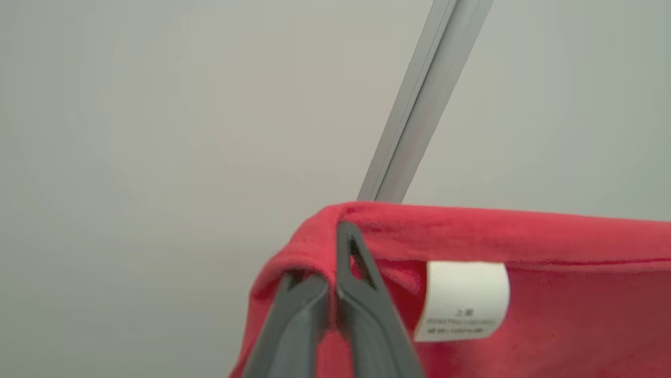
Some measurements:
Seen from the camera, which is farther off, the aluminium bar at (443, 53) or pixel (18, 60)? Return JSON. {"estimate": "aluminium bar at (443, 53)"}
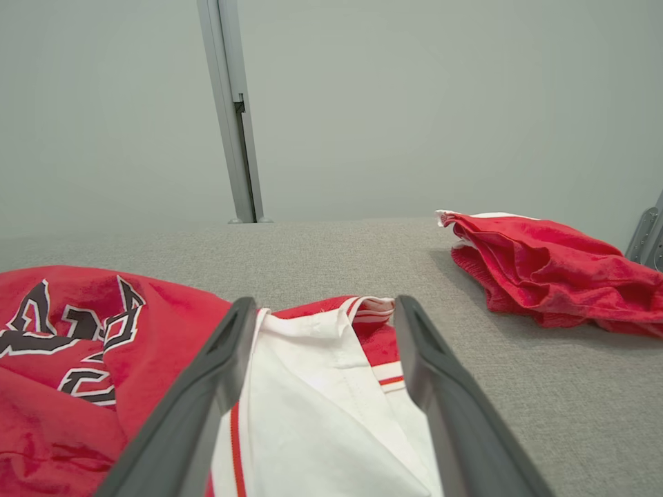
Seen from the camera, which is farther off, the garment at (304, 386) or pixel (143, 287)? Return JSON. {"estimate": "pixel (143, 287)"}
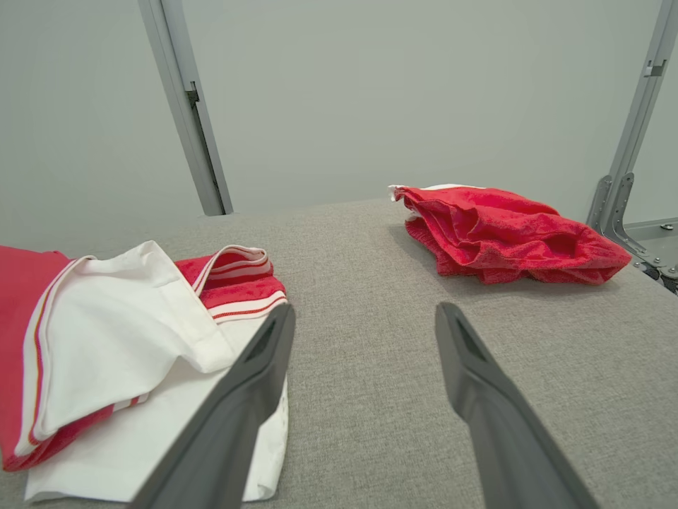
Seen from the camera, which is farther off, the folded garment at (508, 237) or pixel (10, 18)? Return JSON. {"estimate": "pixel (10, 18)"}
